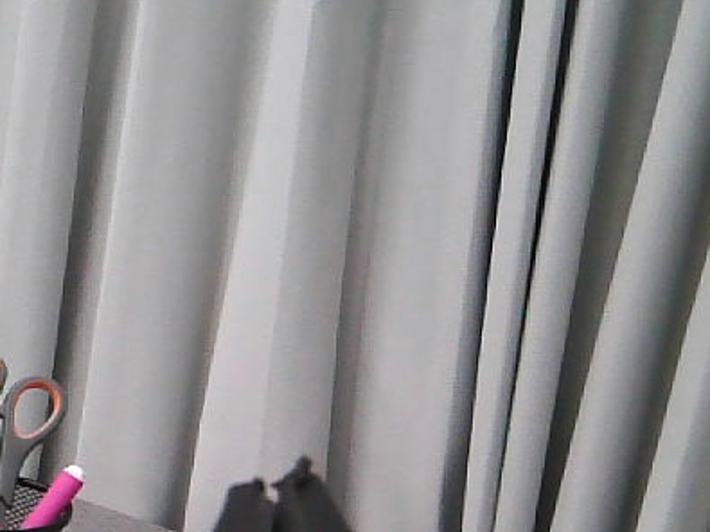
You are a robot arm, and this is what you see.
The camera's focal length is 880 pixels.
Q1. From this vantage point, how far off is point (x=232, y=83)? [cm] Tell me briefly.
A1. It's 73.6 centimetres away.

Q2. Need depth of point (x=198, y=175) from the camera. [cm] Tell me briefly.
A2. Approximately 74.1 centimetres.

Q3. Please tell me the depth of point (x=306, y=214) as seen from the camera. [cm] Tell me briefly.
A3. It's 71.6 centimetres away.

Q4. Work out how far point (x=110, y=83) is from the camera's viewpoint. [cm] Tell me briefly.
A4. Depth: 76.9 centimetres.

